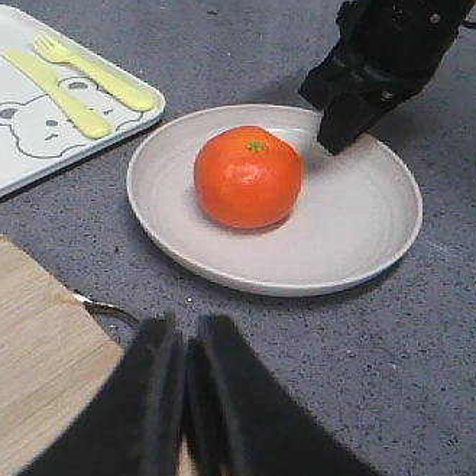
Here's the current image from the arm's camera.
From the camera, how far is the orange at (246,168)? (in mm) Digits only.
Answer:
446
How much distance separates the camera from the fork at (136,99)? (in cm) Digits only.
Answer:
59.2
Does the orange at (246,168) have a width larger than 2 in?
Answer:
yes
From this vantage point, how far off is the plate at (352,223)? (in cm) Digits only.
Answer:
48.6
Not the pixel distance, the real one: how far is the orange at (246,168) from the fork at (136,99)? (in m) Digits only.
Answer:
0.178
